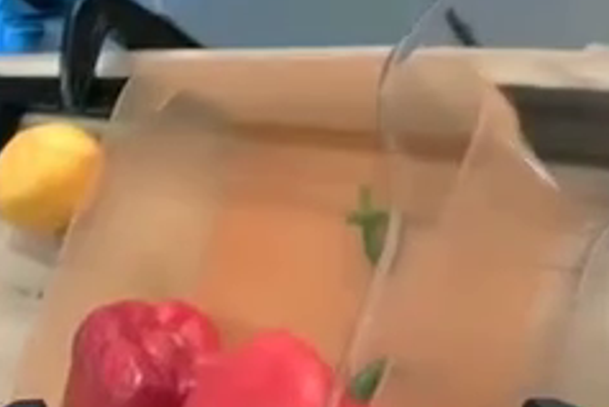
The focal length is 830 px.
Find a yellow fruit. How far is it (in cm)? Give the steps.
Pixel: (44, 167)
Edge pixels: (13, 221), (72, 126)
Apparent span = √((72 - 13)² + (221 - 126)²) = 112 px
Real span ≈ 6.2 cm
Depth = focal length · real span / apparent span = 830 · 6.2 / 112 = 45.9 cm
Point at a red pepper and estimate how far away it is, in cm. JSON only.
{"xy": [142, 341], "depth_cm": 33.0}
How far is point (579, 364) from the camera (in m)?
0.259
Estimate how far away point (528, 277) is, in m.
0.270
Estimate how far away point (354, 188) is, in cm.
34.2
